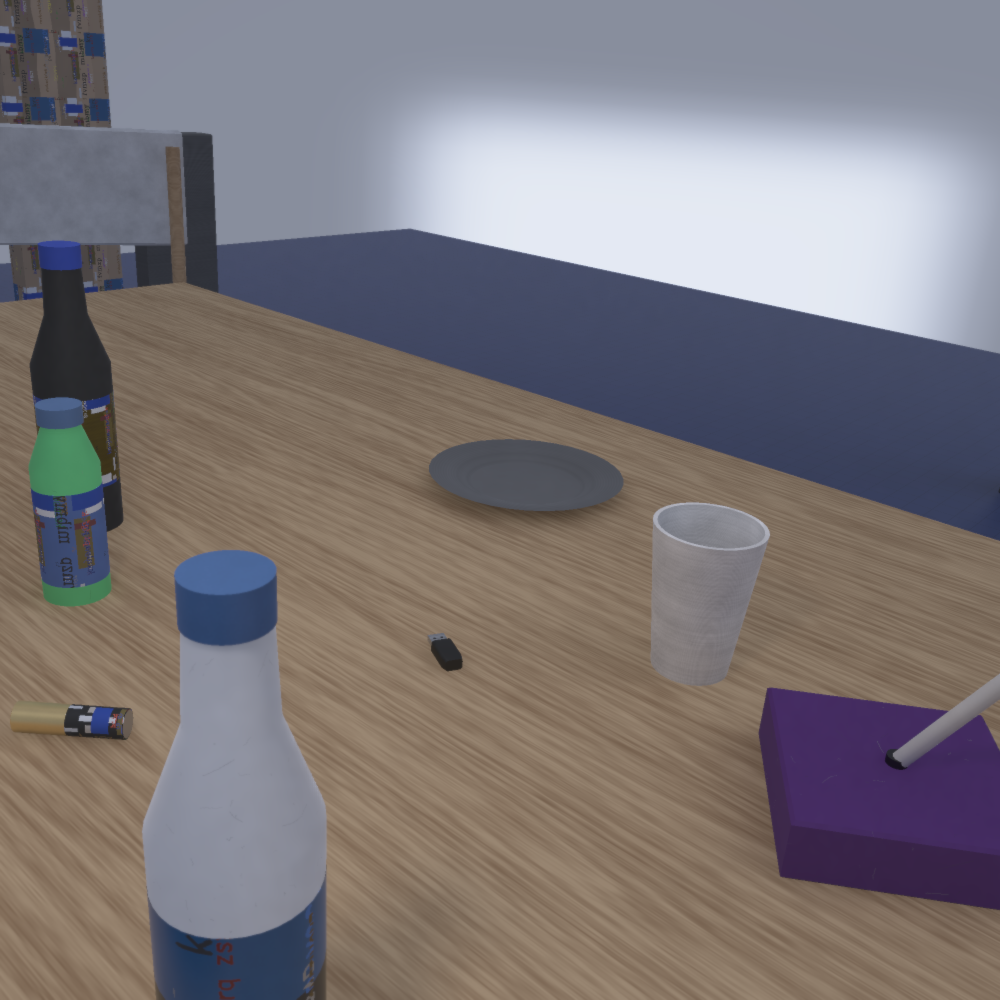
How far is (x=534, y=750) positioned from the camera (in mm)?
622

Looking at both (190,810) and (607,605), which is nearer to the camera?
(190,810)

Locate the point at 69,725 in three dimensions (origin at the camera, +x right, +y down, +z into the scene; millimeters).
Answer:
(-248, 130, 595)

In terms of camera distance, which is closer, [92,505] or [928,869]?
[928,869]

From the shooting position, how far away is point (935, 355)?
173.75 inches

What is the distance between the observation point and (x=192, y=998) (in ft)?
1.122

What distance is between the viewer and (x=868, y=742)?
1.930 feet

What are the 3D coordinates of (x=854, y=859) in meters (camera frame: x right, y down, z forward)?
(0.179, 0.182, 0.523)

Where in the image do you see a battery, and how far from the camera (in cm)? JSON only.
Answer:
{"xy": [71, 720], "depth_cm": 59.6}

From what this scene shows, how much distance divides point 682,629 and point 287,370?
31.37 inches

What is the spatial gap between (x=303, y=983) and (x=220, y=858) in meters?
0.068

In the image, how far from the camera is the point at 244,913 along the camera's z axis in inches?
12.90

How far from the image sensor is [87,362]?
803 mm

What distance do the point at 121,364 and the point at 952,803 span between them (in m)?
1.095

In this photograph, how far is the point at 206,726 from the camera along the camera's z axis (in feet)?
1.039

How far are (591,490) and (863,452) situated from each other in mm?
2404

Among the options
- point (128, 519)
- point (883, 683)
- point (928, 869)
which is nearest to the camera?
point (928, 869)

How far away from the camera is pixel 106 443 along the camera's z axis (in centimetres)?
83.5
